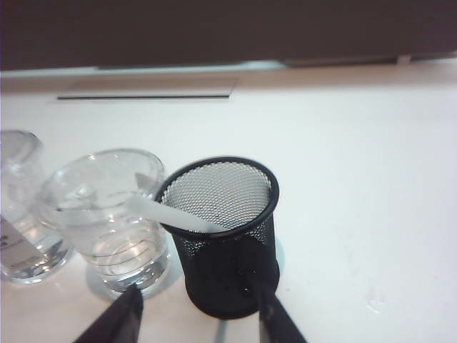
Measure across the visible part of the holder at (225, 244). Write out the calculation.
Actual span ≈ 13.1 cm
Opposite edges: (208, 159), (249, 315)
Span in pixels = √((249 - 208)² + (315 - 159)²) = 161 px
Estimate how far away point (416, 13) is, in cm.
57.7
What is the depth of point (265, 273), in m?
0.261
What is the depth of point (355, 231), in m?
0.321
